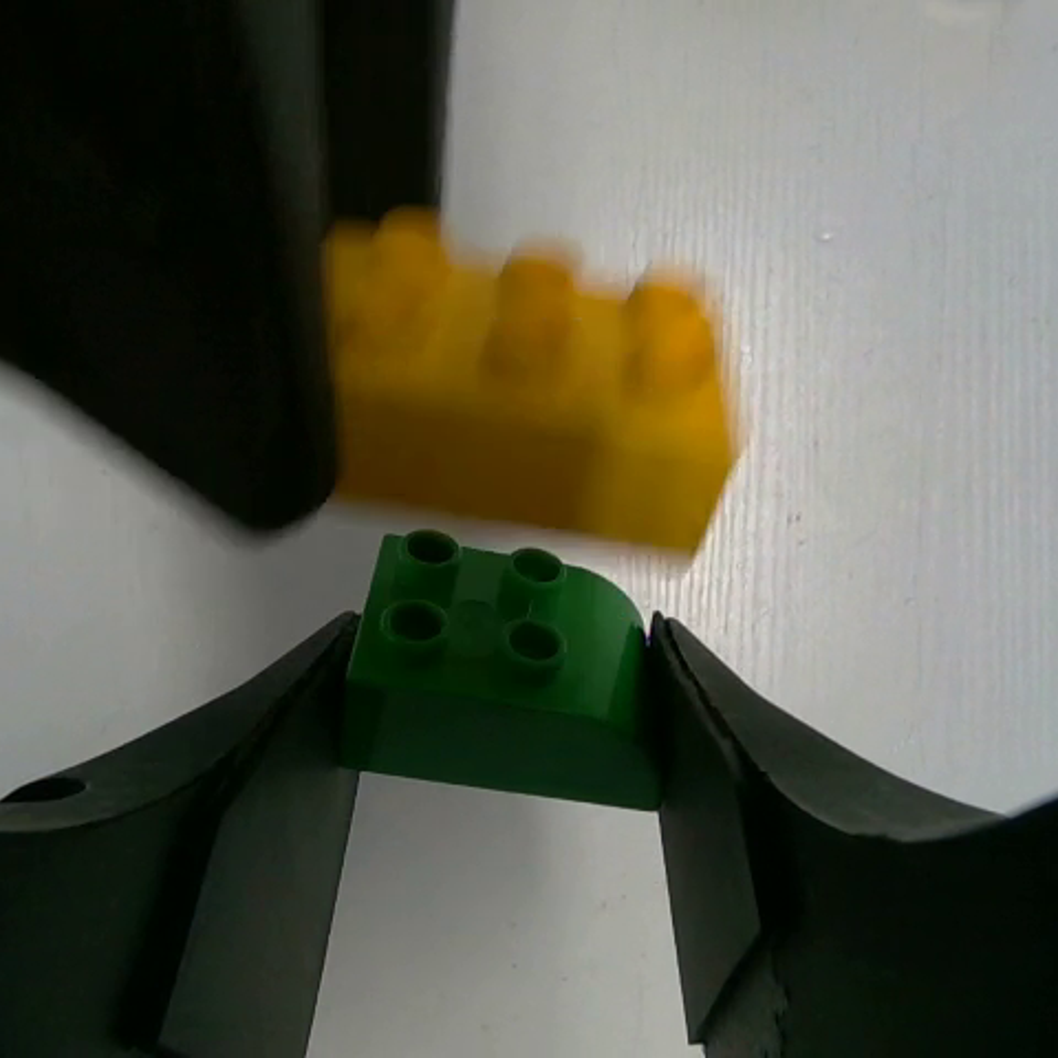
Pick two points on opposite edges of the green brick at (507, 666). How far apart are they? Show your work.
True size ≈ 4.3 cm
Endpoints: (353, 645), (645, 686)
Size in pixels = √((645 - 353)² + (686 - 645)²) = 295 px
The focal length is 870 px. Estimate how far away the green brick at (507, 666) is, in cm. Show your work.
Depth = focal length × true size / size in pixels = 870 × 4.3 / 295 = 12.7 cm
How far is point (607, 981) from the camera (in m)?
0.29
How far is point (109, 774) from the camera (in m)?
0.08
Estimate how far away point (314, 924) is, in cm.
11.6
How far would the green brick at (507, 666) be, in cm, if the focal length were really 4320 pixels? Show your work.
Depth = focal length × true size / size in pixels = 4320 × 4.3 / 295 = 63.0 cm
